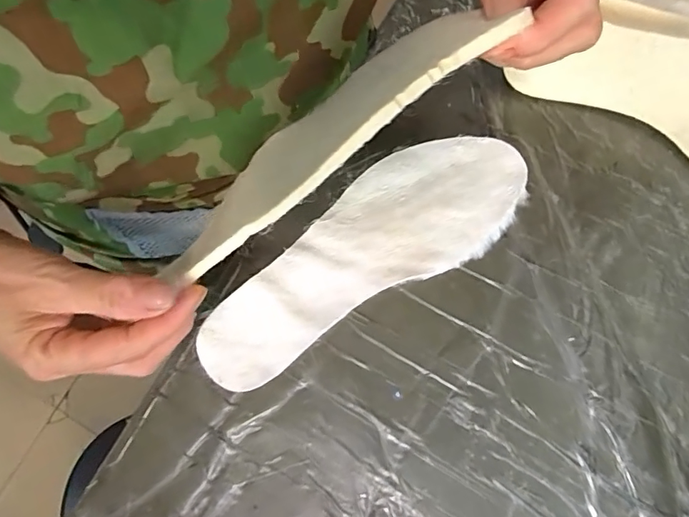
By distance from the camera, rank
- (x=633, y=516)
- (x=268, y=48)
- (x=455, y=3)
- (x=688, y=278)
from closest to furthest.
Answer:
1. (x=268, y=48)
2. (x=633, y=516)
3. (x=688, y=278)
4. (x=455, y=3)

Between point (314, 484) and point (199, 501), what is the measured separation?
8.0 cm

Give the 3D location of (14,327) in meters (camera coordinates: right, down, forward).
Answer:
(-0.153, 0.032, 0.229)

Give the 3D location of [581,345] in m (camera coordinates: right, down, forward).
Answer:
(0.175, 0.064, 0.349)

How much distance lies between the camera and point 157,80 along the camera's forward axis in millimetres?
195

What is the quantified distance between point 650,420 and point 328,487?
23.2 cm

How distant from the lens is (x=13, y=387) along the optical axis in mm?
1745

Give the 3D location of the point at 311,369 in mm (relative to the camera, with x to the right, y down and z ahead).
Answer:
(-24, 82, 357)

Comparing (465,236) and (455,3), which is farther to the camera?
(455,3)

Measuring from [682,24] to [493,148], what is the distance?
152 millimetres

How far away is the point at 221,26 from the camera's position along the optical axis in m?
0.191

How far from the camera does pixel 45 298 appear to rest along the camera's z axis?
0.229 meters

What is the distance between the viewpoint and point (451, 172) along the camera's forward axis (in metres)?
0.379

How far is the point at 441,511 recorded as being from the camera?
32.7 centimetres

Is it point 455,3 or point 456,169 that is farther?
point 455,3

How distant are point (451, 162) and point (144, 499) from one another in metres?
0.335

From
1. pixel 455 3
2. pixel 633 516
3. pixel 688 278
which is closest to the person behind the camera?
pixel 633 516

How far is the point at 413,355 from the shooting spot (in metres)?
0.358

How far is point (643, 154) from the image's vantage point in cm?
38.6

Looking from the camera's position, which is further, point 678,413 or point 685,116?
point 685,116

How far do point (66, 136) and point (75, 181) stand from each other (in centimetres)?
4.0

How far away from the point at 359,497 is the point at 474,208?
0.226 m

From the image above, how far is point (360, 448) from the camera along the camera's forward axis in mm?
341
